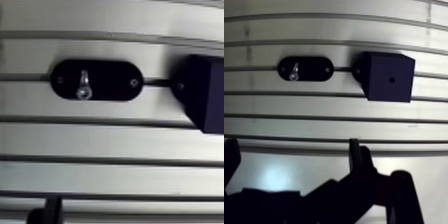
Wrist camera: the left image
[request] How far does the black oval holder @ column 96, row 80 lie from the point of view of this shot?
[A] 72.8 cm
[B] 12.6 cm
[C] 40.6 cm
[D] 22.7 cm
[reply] C
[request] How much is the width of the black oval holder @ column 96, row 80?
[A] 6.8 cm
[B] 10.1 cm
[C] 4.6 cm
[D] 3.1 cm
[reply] C
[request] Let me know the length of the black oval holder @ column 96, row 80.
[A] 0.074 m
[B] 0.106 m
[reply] B
